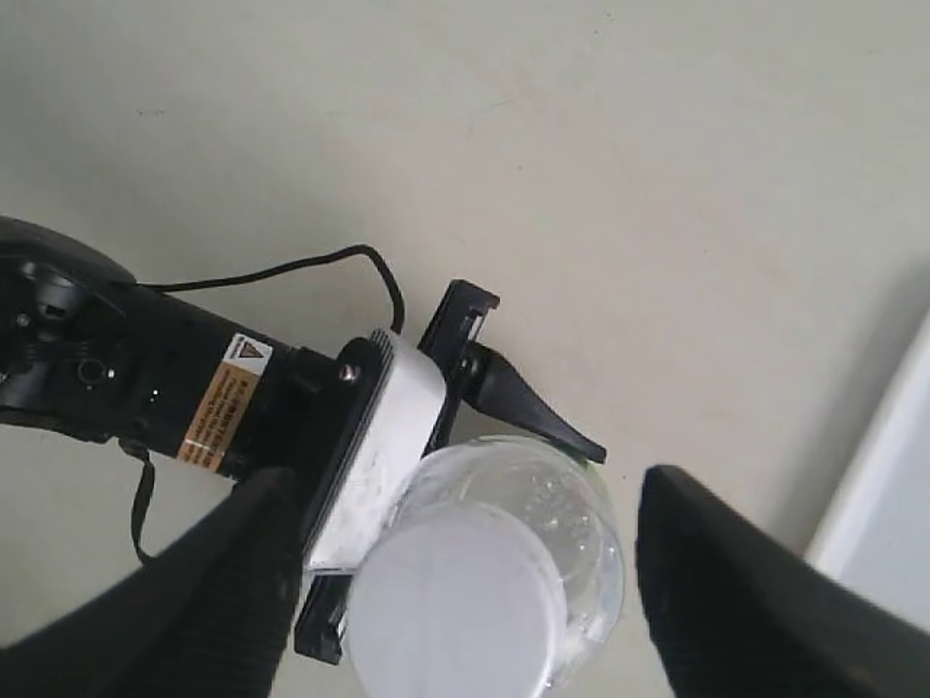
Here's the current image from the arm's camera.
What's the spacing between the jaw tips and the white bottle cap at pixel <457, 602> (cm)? 1.9 centimeters
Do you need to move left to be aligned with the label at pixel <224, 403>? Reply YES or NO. YES
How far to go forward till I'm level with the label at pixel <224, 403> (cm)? 13.9 centimeters
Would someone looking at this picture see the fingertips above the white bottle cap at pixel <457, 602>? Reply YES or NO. YES
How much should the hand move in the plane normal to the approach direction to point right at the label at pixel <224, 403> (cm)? 8.8 centimeters to the left, 4.8 centimeters down
